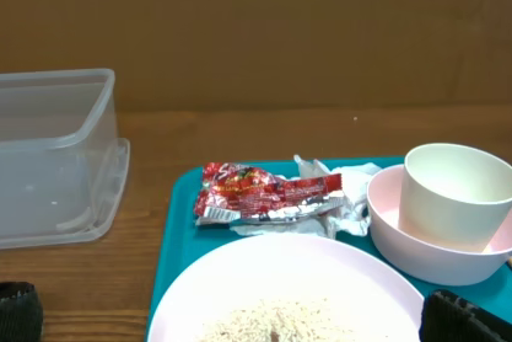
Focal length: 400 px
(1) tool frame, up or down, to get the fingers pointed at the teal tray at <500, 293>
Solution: Down.
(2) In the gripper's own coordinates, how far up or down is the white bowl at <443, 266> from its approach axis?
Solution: Down by 11.7cm.
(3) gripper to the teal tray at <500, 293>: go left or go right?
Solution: Right.
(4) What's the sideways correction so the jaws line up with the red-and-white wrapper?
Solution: Right by 1.3cm.
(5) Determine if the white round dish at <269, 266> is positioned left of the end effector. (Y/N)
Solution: N.
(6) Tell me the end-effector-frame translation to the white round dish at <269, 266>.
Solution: Right by 2.8cm / down by 13.0cm / forward by 16.7cm.
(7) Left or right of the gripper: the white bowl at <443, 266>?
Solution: Right.
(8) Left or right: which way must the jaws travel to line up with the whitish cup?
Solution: Right.
